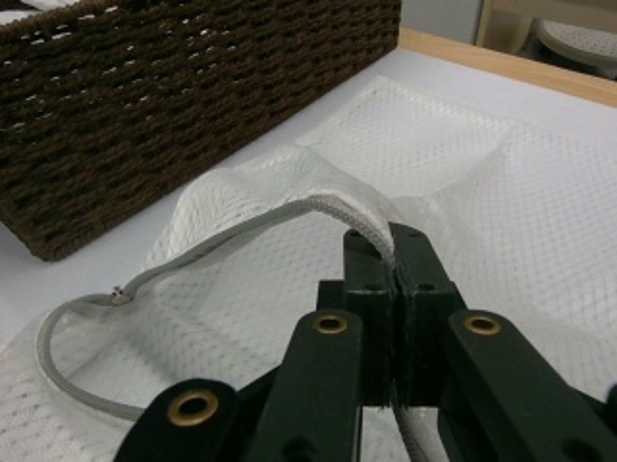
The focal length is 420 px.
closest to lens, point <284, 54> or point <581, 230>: point <581, 230>
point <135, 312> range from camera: 22.6 cm
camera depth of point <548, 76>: 39.4 cm
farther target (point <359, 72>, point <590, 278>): point <359, 72>
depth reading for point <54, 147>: 22.8 cm
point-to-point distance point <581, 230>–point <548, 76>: 22.8 cm
